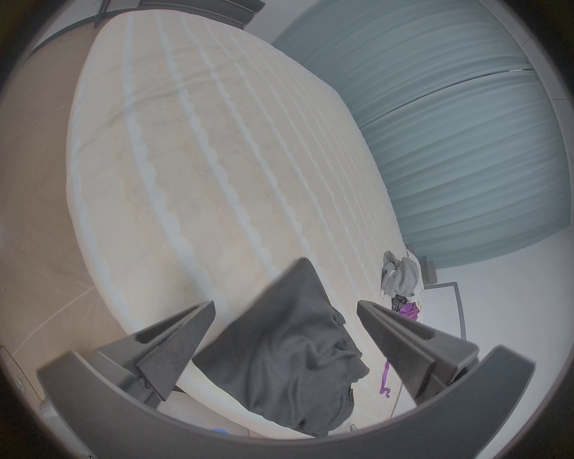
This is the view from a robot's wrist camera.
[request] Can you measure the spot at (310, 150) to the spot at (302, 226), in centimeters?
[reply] approx. 19.8cm
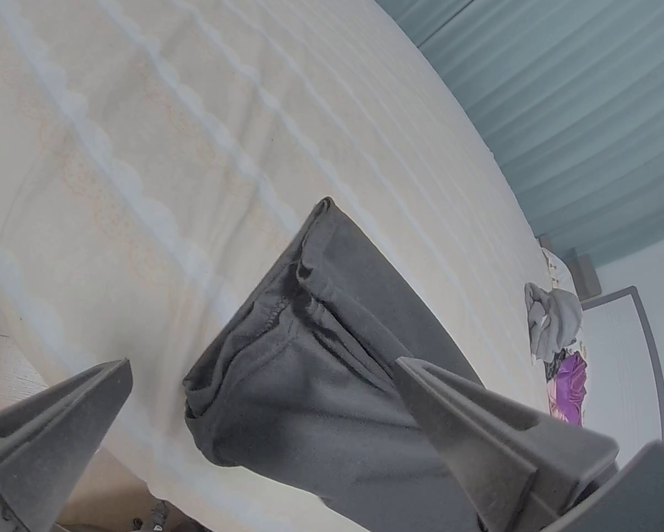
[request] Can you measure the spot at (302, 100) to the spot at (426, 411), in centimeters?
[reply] approx. 27.0cm
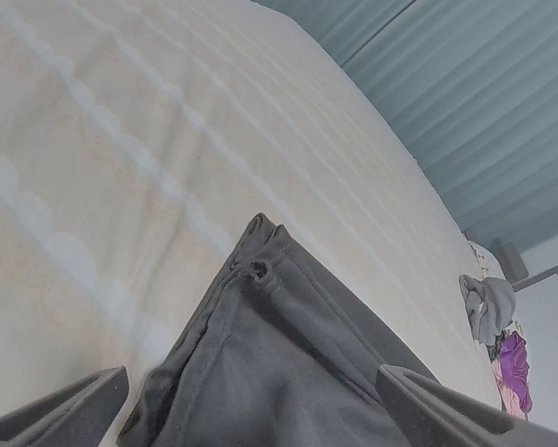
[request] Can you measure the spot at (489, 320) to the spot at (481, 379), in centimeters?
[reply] approx. 13.9cm
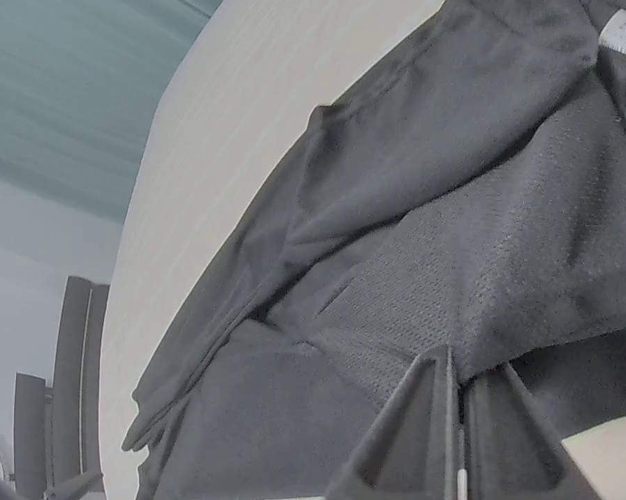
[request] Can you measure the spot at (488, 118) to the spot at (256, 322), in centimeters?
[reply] approx. 19.5cm
